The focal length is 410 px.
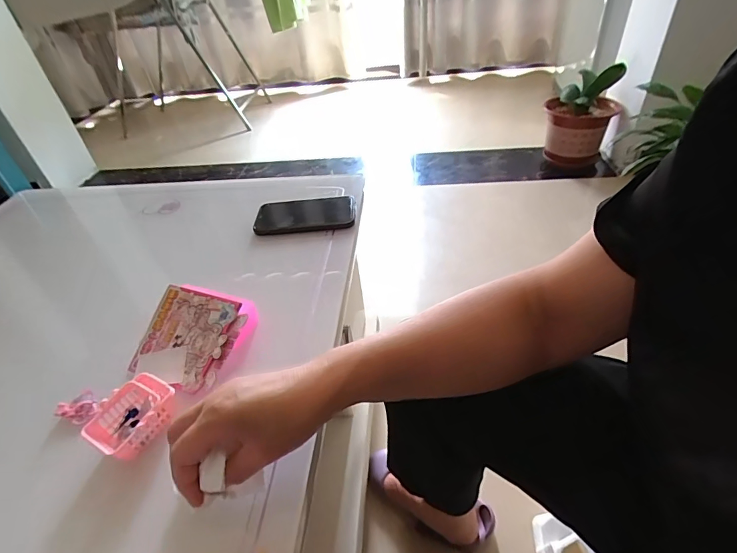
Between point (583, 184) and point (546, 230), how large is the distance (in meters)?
0.24

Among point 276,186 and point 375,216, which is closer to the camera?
point 276,186

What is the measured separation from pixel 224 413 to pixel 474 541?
55.5 centimetres

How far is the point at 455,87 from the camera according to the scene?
2.60 m

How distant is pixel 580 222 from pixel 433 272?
67.0cm

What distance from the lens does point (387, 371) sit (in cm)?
32.0

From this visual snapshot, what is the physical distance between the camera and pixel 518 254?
5.259 ft

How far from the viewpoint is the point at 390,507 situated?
0.72m

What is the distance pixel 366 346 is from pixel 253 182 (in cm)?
52.0

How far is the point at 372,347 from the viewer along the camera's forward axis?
1.057 ft

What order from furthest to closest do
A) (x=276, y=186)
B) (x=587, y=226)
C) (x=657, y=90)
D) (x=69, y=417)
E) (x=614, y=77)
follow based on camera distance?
(x=587, y=226) → (x=614, y=77) → (x=657, y=90) → (x=276, y=186) → (x=69, y=417)

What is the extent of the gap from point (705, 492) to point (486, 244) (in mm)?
1376

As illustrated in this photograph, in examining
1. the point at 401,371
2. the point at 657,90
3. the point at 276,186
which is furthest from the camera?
the point at 657,90

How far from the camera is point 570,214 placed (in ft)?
5.41

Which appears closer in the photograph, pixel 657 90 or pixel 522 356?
pixel 522 356

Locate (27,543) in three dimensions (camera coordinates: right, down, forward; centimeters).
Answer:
(-26.9, 21.1, 31.9)

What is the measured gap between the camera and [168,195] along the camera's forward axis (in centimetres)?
73.2

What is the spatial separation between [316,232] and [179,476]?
38.3 cm

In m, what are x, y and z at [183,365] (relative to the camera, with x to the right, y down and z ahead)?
(-0.191, 0.092, 0.418)

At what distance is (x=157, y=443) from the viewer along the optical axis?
371 millimetres

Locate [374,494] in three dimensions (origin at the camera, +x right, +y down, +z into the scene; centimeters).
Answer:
(1.0, 39.2, 72.8)

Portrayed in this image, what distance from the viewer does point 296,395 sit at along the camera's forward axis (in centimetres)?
29.8
